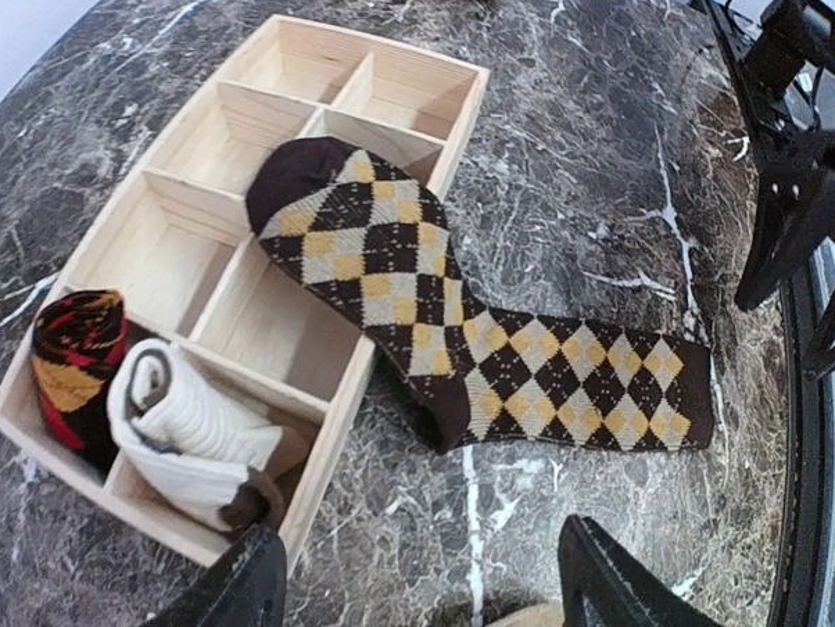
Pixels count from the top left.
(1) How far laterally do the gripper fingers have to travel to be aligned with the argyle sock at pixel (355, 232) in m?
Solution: Centering the tool tip on the argyle sock at pixel (355, 232) calls for a sideways translation of 0.028 m to the left.
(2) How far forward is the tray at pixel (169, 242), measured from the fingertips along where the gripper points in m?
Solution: Only counting the approach direction, the tray at pixel (169, 242) is forward of the fingertip plane by 0.189 m.
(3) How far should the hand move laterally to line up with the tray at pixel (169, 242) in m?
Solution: In the left-right direction, the tray at pixel (169, 242) is displaced from the claw by 0.150 m to the left.
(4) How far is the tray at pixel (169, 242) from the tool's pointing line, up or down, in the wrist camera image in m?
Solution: The TCP, moving up or down in the tool frame to center on the tray at pixel (169, 242), needs to go 0.011 m up.
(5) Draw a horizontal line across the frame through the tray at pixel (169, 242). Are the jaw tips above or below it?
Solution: The jaw tips appear below the tray at pixel (169, 242) in the frame.
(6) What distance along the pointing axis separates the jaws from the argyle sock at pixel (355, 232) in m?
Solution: The axial distance from the jaws to the argyle sock at pixel (355, 232) is 0.134 m.
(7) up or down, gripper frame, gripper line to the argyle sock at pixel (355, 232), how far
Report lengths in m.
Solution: The end-effector-frame vertical offset from the gripper line to the argyle sock at pixel (355, 232) comes out to 0.029 m up.
